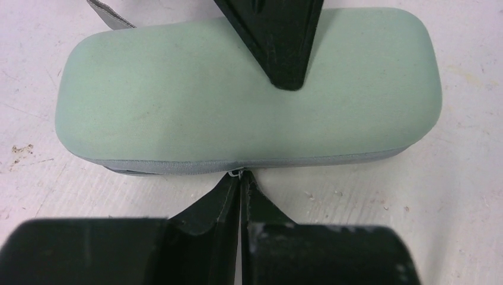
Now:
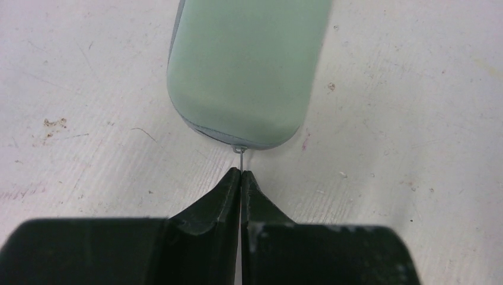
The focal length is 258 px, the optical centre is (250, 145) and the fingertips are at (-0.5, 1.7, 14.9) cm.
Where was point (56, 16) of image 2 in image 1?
[29, 46]
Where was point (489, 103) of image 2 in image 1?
[466, 110]
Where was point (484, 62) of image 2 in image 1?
[459, 68]
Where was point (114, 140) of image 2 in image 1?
[78, 164]
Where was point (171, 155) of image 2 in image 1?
[131, 179]
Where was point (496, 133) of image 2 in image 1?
[476, 143]
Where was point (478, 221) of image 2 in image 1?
[462, 243]
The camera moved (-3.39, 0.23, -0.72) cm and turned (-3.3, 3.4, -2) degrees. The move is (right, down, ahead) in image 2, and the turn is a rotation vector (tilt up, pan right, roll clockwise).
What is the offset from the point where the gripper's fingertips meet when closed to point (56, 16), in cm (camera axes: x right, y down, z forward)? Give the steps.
In image 1: (29, 46)
Lens distortion: small
Without the rotation = (29, 46) rotated by (3.3, -3.4, 2) degrees = (-1, 14)
Parallax in x = -1 − 56 = -57 px
Pixels from centre = -1 − 250 = -251 px
Depth = (focal length × move right − pixels from centre × move ahead) / parallax = (258 × (-3.39) − (-251) × (-0.72)) / (-57) = (-874.62 − 180.72) / (-57) = -1055.34 / (-57) = 18.5 cm
Right of the camera ≈ -14.1 cm
Down from the camera ≈ -9.4 cm
From the fingertips = (right, down, depth) − fingertips = (-14.1, -9.4, 18.5) − (-0.5, 1.7, 14.9) = (-13.6, -11.1, 3.6) cm
Between the fingers? no
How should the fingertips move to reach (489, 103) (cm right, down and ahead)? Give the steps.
In image 1: (466, 110)
Lens distortion: small
Without the rotation = (466, 110) rotated by (3.3, -3.4, 2) degrees = (444, 104)
Parallax in x = 444 − 489 = -45 px
Pixels from centre = 444 − 250 = 194 px
Depth = (focal length × move right − pixels from centre × move ahead) / parallax = (258 × (-3.39) − 194 × (-0.72)) / (-45) = (-874.62 − (-139.68)) / (-45) = -734.94 / (-45) = 16.3 cm
Right of the camera ≈ 15.4 cm
Down from the camera ≈ -2.7 cm
From the fingertips = (right, down, depth) − fingertips = (15.4, -2.7, 16.3) − (-0.5, 1.7, 14.9) = (15.9, -4.4, 1.4) cm
Between the fingers? no
